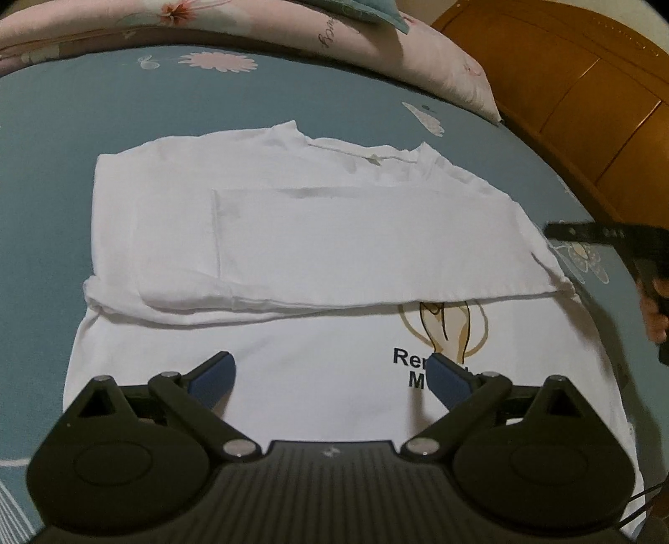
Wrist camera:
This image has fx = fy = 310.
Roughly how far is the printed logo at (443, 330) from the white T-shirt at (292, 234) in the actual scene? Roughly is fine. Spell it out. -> One hundred nineteen millimetres
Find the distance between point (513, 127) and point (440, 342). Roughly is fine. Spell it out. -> Nine hundred eighty-eight millimetres
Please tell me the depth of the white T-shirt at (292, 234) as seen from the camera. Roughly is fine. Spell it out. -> Two hundred three millimetres
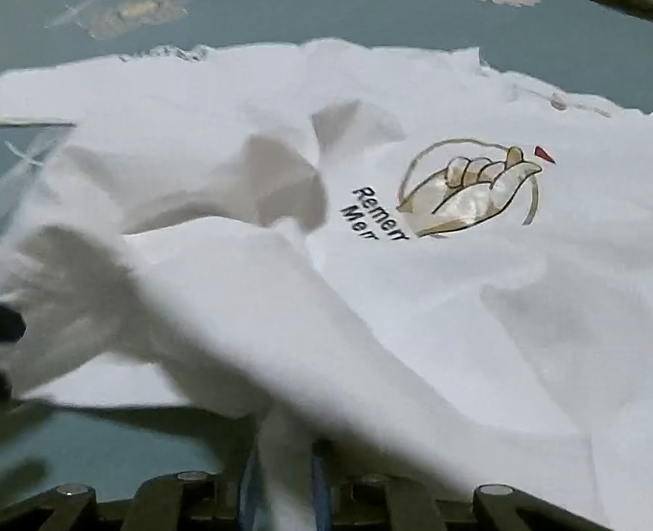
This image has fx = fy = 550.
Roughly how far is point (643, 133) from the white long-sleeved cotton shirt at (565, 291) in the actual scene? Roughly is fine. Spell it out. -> Two hundred one millimetres
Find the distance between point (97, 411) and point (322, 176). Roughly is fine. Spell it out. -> One hundred eighty-six millimetres
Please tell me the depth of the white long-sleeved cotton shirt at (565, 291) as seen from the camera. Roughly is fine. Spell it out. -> Two hundred forty-three millimetres
